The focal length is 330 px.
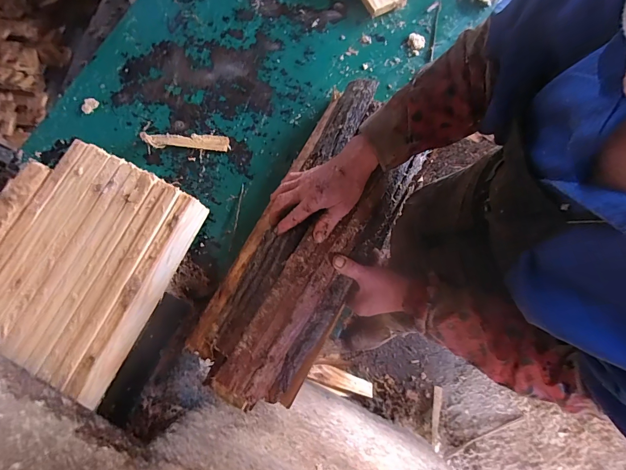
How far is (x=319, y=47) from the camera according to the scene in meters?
0.654

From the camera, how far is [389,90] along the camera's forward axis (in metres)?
0.634

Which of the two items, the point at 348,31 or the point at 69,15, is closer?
the point at 348,31

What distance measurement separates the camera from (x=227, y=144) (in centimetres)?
60.5

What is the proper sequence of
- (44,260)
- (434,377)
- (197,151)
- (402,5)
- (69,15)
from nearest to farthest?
(44,260), (197,151), (402,5), (434,377), (69,15)

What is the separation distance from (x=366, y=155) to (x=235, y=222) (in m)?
0.257

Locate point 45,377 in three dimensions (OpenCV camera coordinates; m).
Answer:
(-0.346, 0.185, 0.428)

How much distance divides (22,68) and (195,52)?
107.9 cm

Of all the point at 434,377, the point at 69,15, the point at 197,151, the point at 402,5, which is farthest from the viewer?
the point at 69,15

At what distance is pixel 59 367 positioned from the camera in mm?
432

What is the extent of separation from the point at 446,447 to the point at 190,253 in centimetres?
120.3

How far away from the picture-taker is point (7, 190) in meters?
0.486

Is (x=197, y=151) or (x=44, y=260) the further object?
(x=197, y=151)

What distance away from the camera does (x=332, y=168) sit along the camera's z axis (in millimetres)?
458

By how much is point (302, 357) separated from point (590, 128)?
1.330 feet

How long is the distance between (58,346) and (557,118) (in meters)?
0.605

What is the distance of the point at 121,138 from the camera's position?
1.982ft

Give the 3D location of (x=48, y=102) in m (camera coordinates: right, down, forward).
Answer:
(-1.082, -0.543, 1.356)

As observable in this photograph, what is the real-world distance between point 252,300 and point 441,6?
0.693 meters

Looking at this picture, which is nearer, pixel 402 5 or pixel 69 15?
pixel 402 5

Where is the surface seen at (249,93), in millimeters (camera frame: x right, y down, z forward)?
(-121, -269, 628)

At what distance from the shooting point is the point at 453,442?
1221 mm

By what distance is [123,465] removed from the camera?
0.345 meters
